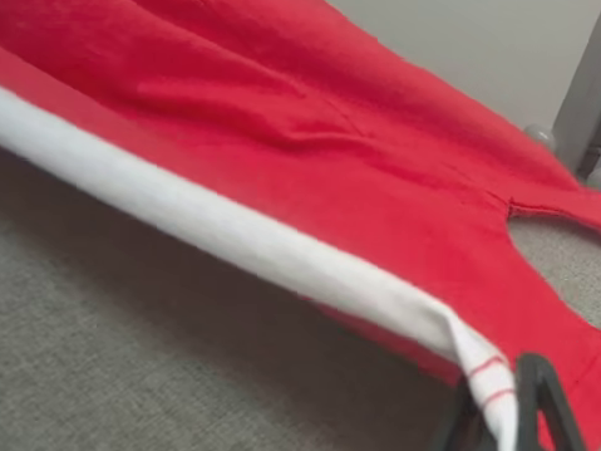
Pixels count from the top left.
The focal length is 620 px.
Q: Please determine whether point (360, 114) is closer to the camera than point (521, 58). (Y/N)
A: Y.
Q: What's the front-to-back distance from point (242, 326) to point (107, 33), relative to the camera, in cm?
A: 6.5 cm.
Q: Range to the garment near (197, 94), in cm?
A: 24.0 cm.
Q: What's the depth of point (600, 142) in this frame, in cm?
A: 53.2 cm.
